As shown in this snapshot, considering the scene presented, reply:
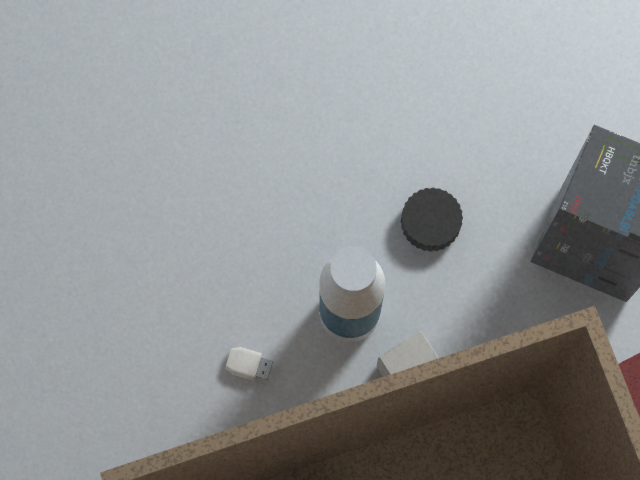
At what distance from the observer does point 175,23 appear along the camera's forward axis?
3.764 ft

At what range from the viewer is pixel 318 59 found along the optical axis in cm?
113.9

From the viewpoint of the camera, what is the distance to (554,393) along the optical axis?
3.290 ft

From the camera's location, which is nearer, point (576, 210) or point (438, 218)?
point (576, 210)

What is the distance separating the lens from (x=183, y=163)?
111.7cm

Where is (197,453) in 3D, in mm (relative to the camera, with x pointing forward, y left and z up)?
(838, 69, -121)

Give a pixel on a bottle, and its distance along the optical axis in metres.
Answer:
(351,294), 0.966 metres

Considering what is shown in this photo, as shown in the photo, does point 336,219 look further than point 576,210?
Yes

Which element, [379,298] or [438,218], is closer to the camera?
[379,298]

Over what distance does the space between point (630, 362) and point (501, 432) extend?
109mm

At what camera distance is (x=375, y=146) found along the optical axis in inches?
44.11

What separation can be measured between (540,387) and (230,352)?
0.223 m

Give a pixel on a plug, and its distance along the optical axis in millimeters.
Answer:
(248,364), 1067 millimeters

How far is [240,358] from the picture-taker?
106.8cm

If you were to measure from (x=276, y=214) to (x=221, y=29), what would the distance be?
0.155 metres

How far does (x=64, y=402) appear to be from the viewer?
42.08 inches

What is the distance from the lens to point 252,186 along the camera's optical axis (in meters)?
1.112

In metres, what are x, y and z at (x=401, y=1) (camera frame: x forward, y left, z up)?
(1.152, -0.063, 0.185)

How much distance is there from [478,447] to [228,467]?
0.710ft
